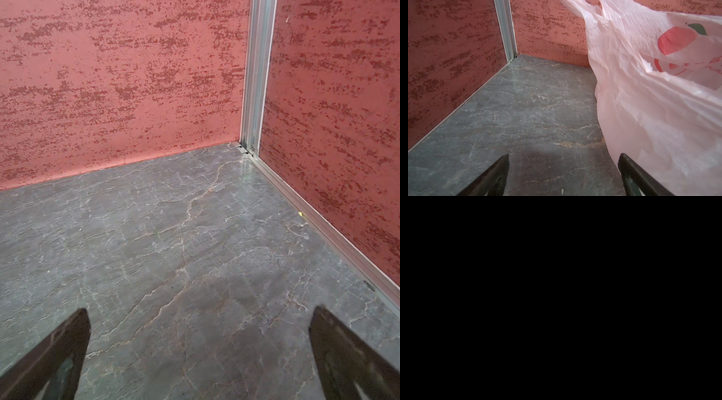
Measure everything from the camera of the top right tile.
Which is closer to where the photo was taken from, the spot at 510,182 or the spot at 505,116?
That would be the spot at 510,182.
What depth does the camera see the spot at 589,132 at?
It's 22.7 cm away.
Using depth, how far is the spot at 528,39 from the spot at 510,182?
Approximately 42.6 cm.
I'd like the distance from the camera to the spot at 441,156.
Close to 16.7 cm.
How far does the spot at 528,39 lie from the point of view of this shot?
42.9 cm or so.
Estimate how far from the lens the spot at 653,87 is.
Estimated at 9.3 cm.
